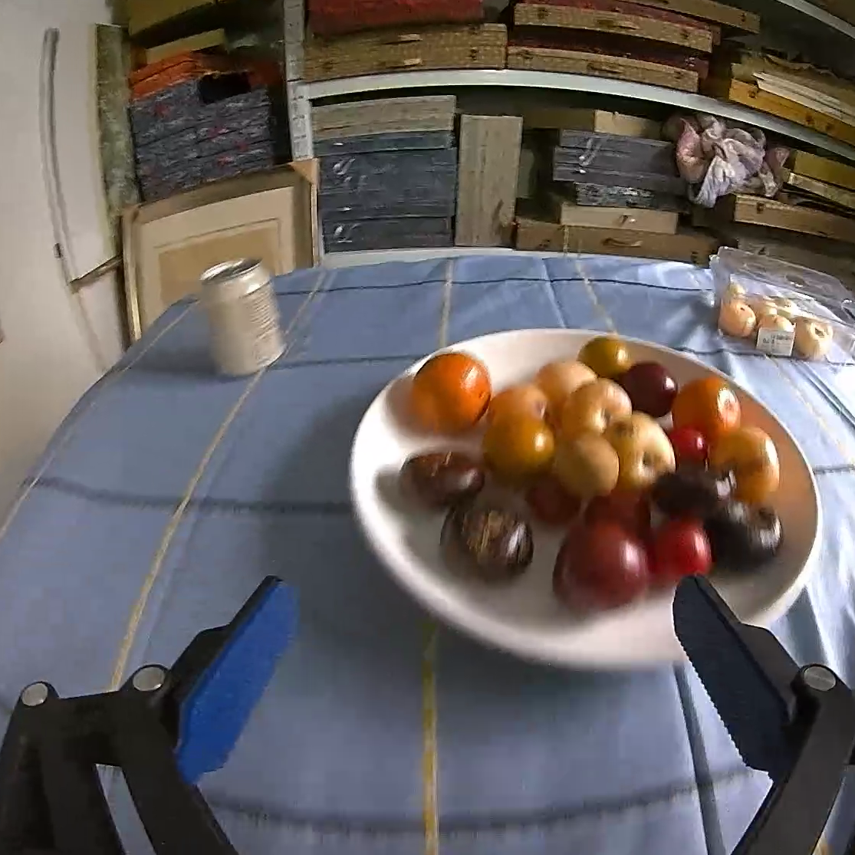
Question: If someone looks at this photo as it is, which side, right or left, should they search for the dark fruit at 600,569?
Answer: Right.

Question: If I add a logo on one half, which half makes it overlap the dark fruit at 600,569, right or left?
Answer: Right.

